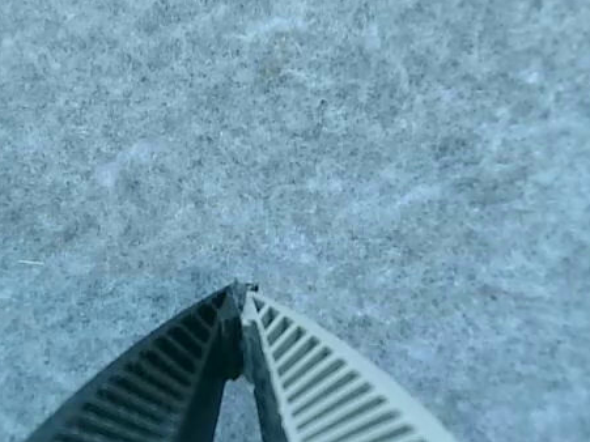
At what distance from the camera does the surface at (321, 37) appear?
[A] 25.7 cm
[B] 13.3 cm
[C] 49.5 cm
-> B
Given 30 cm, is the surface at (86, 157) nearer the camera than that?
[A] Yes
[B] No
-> A
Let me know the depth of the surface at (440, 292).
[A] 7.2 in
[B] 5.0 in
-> B
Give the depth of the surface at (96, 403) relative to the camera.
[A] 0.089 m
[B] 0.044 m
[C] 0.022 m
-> A
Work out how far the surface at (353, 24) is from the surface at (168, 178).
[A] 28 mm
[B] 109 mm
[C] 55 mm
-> C
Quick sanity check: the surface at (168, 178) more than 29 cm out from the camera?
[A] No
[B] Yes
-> A
